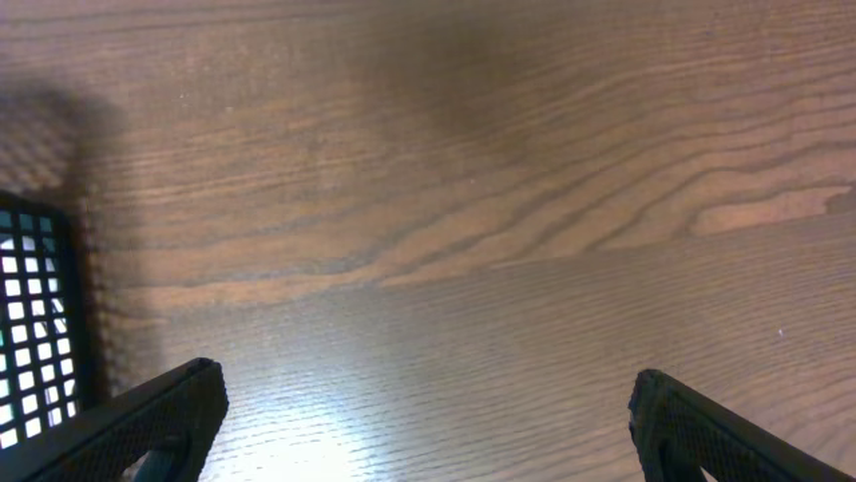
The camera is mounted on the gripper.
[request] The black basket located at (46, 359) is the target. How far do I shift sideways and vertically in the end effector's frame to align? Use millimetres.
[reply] left by 214 mm, down by 91 mm
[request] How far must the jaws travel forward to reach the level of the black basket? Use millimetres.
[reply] 119 mm
